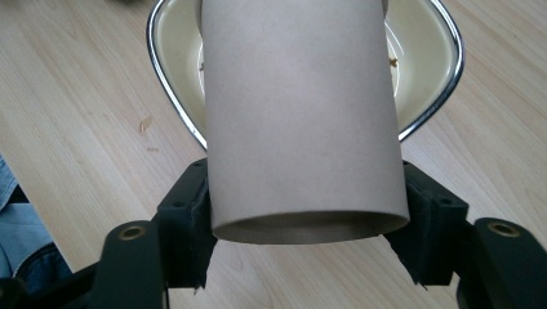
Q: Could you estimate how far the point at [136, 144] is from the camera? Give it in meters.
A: roughly 0.270 meters
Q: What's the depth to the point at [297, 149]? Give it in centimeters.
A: roughly 6.3 centimeters
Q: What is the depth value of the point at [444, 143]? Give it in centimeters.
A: roughly 25.8 centimeters
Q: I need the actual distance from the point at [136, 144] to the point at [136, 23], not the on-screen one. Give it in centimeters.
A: roughly 13.7 centimeters
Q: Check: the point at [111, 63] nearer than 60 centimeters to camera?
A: yep
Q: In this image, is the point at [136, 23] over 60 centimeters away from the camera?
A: nope
